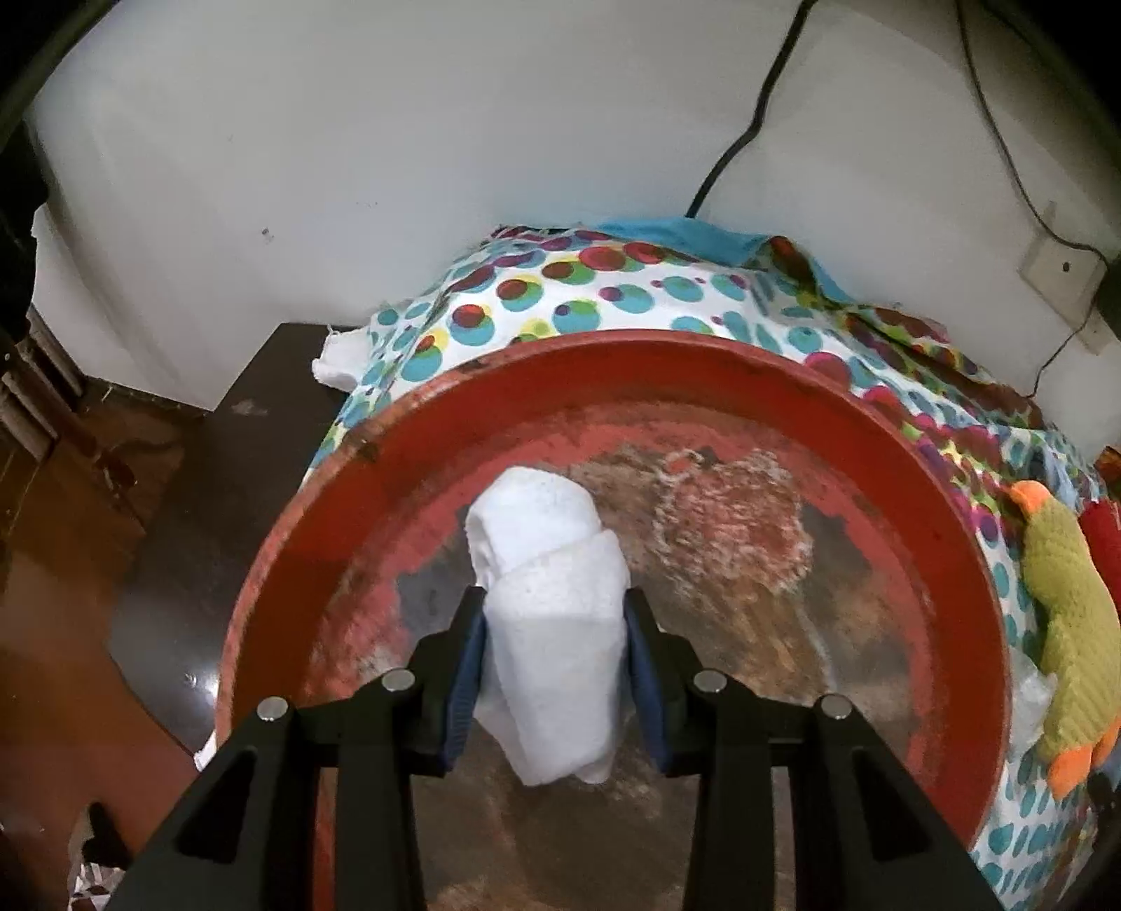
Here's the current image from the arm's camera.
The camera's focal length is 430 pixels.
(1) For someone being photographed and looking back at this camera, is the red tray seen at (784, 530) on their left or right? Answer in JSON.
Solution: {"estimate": "left"}
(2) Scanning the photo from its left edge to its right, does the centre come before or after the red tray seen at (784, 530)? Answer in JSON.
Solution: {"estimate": "before"}
